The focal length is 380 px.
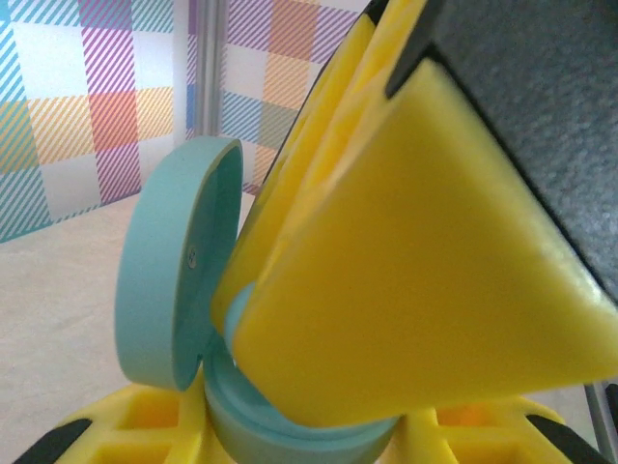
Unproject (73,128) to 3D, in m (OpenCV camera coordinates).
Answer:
(-0.335, -0.153, 0.548)

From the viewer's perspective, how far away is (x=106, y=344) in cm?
37.5

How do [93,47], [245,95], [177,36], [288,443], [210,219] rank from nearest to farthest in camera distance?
[288,443]
[210,219]
[93,47]
[177,36]
[245,95]

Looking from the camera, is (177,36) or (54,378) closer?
(54,378)

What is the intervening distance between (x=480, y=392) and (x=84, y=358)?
0.41 meters

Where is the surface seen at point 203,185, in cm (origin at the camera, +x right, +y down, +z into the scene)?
(-1.6, -0.8, 6.0)

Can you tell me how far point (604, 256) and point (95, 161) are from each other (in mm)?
680

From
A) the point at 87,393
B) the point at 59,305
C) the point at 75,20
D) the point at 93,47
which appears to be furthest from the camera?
the point at 93,47

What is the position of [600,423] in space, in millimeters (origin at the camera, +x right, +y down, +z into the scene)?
(311, 200, 395)

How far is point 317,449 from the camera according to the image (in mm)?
56

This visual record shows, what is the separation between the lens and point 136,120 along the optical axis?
0.65m

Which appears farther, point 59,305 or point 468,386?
point 59,305

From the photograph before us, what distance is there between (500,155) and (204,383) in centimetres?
5.8

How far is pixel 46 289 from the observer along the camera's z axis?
1.395ft

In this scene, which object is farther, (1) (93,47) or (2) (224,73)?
(2) (224,73)

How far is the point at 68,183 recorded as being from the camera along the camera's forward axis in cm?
56.7

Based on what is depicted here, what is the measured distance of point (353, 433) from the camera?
0.06 metres

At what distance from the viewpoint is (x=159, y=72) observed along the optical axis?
658 mm

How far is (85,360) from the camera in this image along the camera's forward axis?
0.35 meters

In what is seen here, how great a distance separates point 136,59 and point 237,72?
195 millimetres

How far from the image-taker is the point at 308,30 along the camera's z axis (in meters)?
0.65

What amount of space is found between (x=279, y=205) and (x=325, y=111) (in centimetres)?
1.9

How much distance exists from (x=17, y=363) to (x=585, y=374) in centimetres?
43.1
